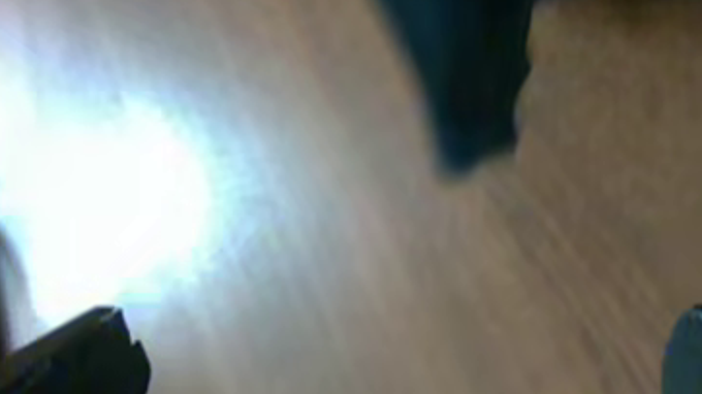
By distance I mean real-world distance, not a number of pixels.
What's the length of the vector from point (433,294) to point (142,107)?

The distance is about 24 cm.

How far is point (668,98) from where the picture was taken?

Somewhere near 28 cm.

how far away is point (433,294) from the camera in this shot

About 30 cm.

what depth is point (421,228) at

Estimated at 32 cm.

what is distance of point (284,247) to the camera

It's roughly 35 cm from the lens.

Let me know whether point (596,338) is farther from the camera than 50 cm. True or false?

false

